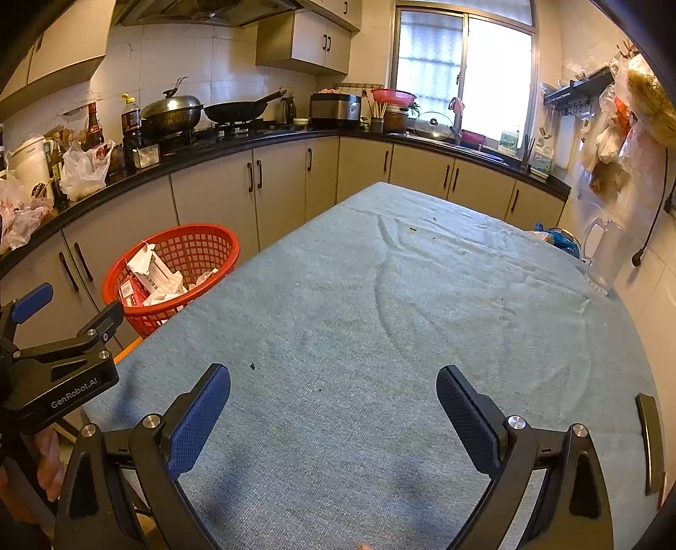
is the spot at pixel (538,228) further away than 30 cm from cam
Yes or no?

Yes

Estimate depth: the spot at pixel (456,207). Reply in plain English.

Relative to the camera, the spot at pixel (456,207) sits at a depth of 53.1 cm.

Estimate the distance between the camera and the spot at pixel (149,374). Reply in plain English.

In this image, the depth of the spot at pixel (149,374) is roughly 16.9 cm.

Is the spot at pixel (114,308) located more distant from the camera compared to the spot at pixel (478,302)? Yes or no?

No

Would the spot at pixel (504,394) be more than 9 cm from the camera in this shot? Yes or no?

Yes

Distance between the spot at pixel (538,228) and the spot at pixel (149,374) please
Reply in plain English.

In the real scene, the spot at pixel (538,228) and the spot at pixel (149,374) are separated by 127.8 cm, point to point.

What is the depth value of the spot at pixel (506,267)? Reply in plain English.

From the viewpoint of this photo, the spot at pixel (506,267) is 34.7 cm away.

